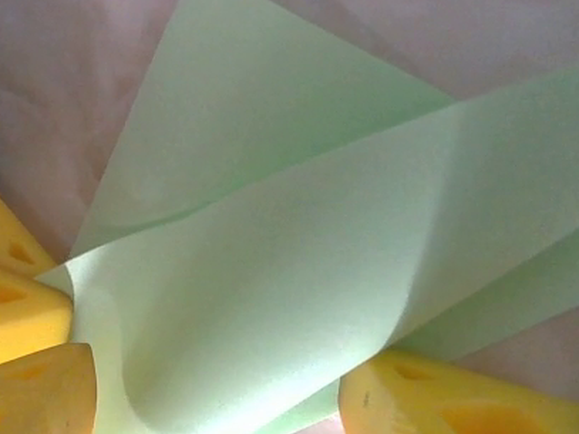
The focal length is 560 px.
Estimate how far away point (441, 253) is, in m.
0.08
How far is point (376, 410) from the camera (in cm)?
8.0
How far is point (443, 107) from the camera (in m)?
0.08
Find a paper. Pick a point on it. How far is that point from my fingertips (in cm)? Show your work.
Where the fingertips would meet: pixel (224, 372), depth ≈ 9.3 cm
Paper: pixel (218, 315), depth ≈ 9.6 cm
Ahead = object depth - fingertip depth = 9.6 - 9.3 = 0.3 cm
Right of the fingertips ≈ -0.1 cm
Down from the fingertips ≈ -0.9 cm
Straight-line distance = √(ahead² + right² + down²) = √(0.3² + (-0.1)² + (-0.9)²) = 1.0 cm
